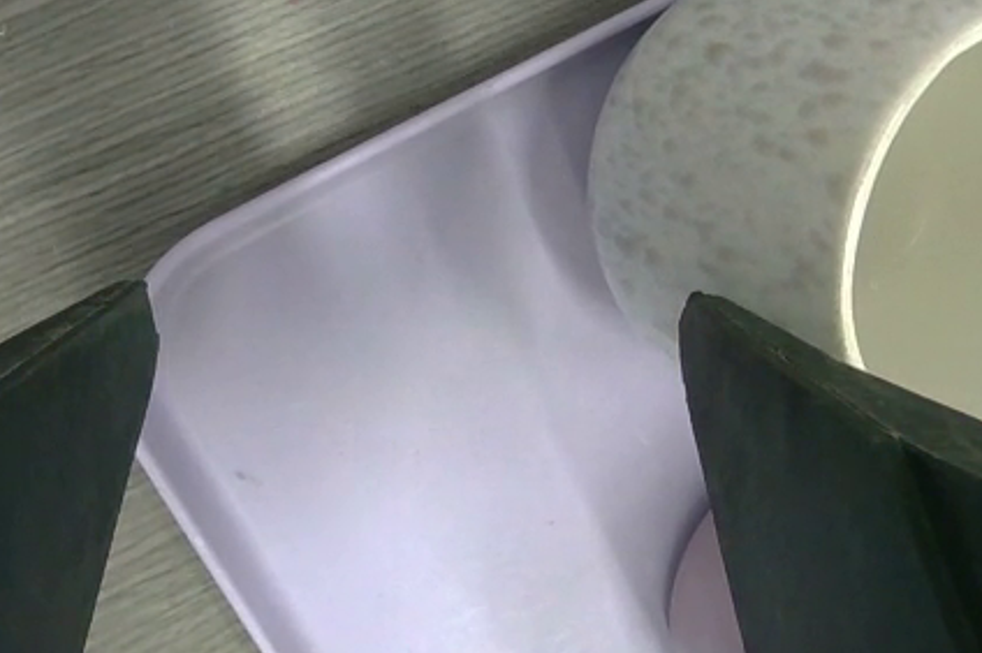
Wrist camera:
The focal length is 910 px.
Question: Should the end effector go left or right so it's aligned with the cream-white cup? Tell me briefly.
Answer: That's right.

